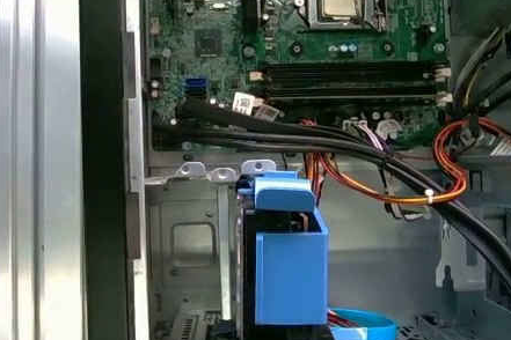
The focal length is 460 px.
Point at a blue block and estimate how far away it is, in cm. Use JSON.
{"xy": [291, 288], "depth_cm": 12.2}
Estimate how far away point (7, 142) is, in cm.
38.0
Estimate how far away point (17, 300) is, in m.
0.377
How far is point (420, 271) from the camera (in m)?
0.388
